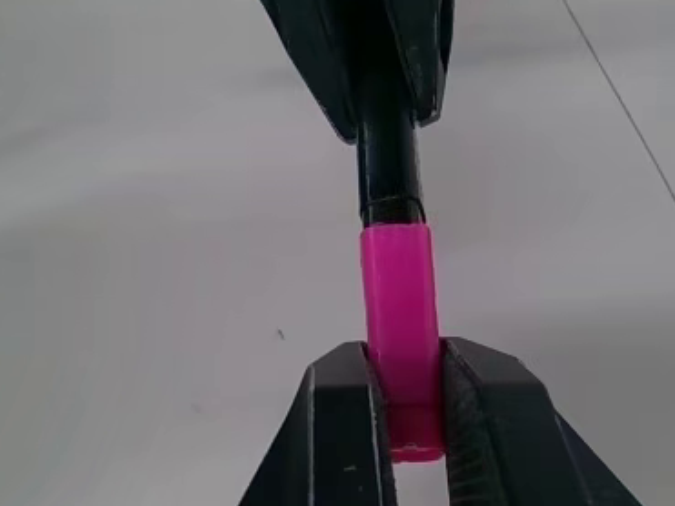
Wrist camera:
The overall length of the pink cap works out to 32 mm.
Seen from the camera, the black barrel lies at a depth of 106 mm.
